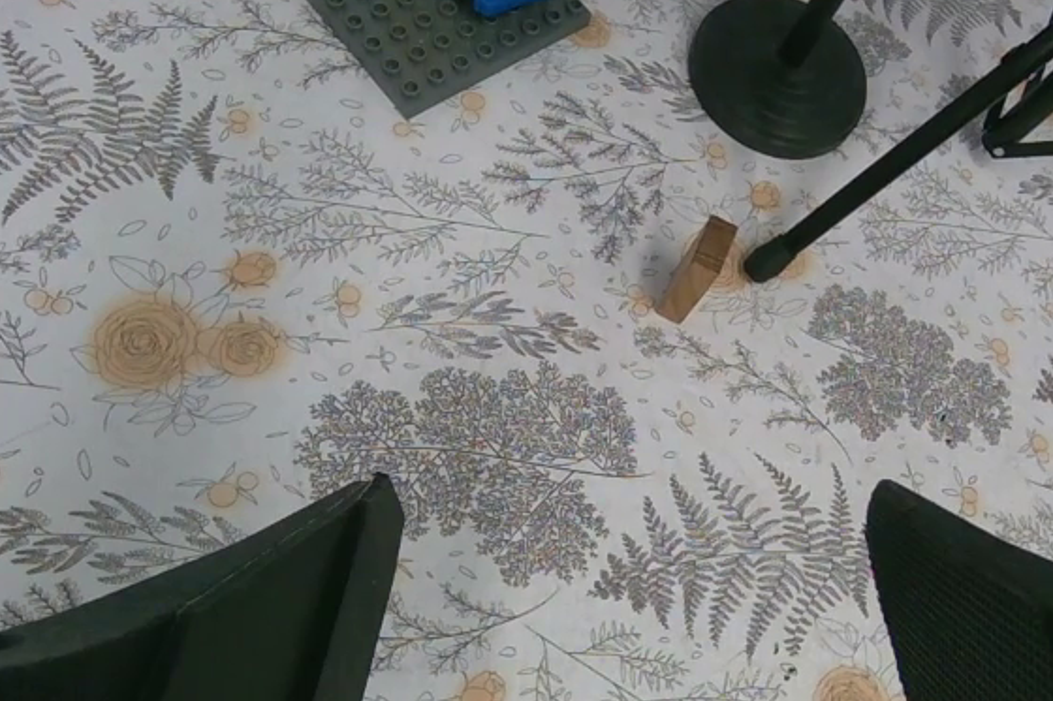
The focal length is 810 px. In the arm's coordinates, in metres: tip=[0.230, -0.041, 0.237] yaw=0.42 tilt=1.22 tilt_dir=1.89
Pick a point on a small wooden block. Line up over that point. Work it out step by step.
Small wooden block: pixel (696, 269)
Where the gripper would land: (501, 593)
Error right in the picture ≈ 0.075 m
Error up in the picture ≈ 0.142 m
Picture right, in the arm's axes = (cos(yaw), sin(yaw)) = (cos(0.42), sin(0.42)) = (0.913, 0.408)
Picture up, in the arm's axes = (-sin(yaw), cos(yaw)) = (-0.408, 0.913)
Move = error right × picture right + error up × picture up = 0.075 × (0.913, 0.408) + 0.142 × (-0.408, 0.913) = (0.011, 0.160) m
Goal = tip + move = (0.230, -0.041) + (0.011, 0.160) = (0.241, 0.119) m
Length of the move = √(0.011² + 0.160²) = 0.160 m
Lined up to begin with (within 0.02 m)? 0.160 ≥ 0.02, so no
